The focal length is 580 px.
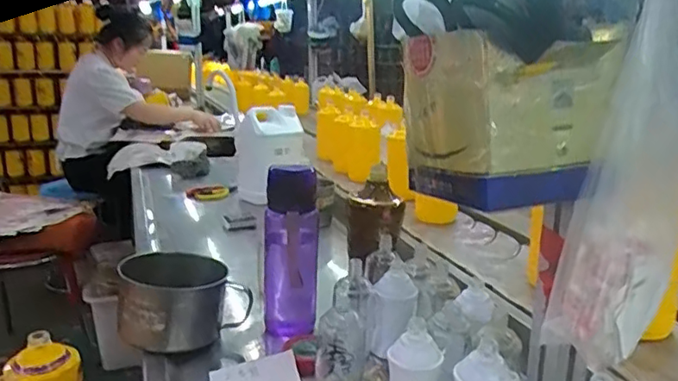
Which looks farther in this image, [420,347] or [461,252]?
[461,252]

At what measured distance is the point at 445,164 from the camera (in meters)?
0.464

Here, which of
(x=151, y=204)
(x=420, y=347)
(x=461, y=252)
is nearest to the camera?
(x=420, y=347)

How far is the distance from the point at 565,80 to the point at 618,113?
5.4cm

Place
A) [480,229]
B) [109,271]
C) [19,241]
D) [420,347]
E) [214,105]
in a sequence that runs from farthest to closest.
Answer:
[214,105]
[109,271]
[19,241]
[480,229]
[420,347]

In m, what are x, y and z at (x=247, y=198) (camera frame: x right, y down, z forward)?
(-0.244, 0.022, 1.549)

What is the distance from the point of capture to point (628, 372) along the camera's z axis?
0.664m

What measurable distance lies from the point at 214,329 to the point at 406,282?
0.255 meters

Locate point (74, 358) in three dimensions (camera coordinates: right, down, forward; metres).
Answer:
(-0.340, 0.216, 0.742)

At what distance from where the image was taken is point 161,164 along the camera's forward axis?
1640 mm

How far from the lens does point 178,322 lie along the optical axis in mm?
710

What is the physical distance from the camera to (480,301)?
2.240 ft

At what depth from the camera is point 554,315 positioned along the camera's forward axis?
456mm

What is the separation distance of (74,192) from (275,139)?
4.071ft

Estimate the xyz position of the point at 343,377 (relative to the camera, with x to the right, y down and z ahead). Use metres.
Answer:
(0.005, 0.210, 0.647)

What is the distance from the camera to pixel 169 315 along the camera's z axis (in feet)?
2.311

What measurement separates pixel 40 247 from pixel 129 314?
1.212 meters

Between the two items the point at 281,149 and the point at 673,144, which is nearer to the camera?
the point at 673,144

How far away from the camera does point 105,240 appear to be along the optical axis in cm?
218.2

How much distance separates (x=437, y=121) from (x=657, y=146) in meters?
0.175

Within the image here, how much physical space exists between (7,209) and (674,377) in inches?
71.52

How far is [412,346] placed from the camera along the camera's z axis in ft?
1.912

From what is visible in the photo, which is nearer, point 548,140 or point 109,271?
point 548,140
